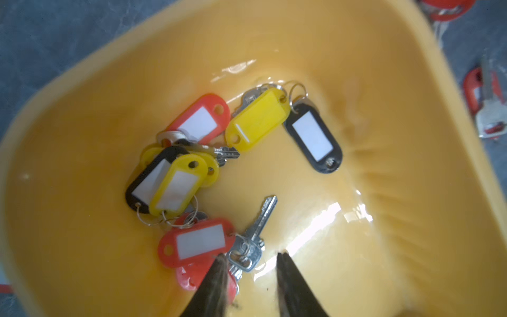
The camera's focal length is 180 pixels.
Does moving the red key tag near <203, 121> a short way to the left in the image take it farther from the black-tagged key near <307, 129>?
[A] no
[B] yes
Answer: B
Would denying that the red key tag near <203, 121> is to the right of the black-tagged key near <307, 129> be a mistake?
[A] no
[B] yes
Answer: A
